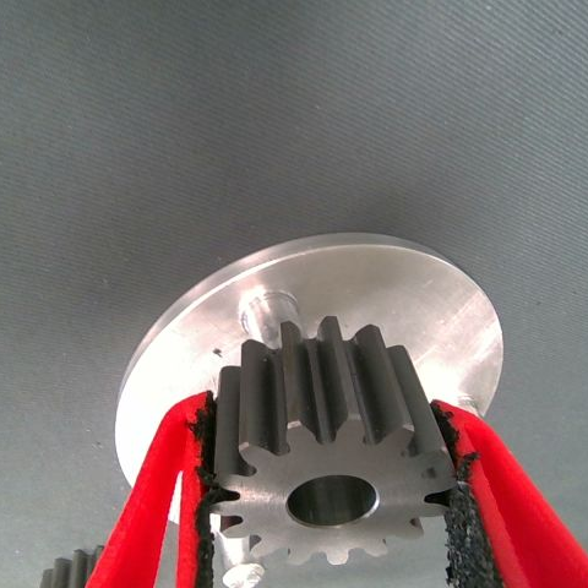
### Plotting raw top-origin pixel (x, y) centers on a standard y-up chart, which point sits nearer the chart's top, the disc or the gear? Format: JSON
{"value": "the gear"}

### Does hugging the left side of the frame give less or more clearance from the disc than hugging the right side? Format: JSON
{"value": "more"}

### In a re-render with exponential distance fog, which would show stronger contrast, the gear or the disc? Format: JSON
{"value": "the gear"}

